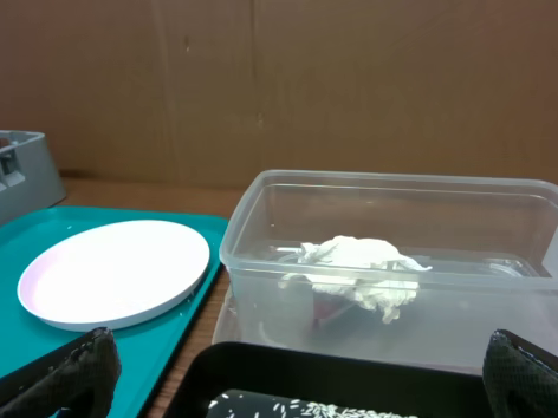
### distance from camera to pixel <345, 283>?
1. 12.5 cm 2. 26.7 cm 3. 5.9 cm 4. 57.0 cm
2.

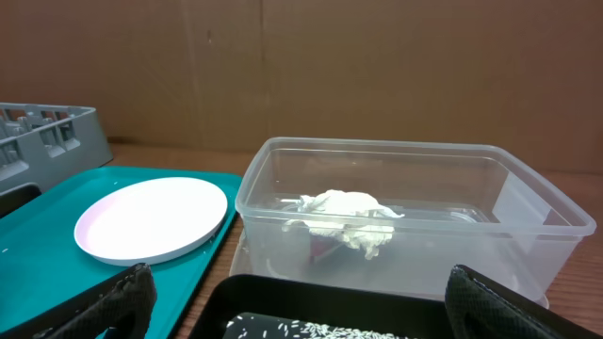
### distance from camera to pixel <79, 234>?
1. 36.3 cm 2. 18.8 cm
1.

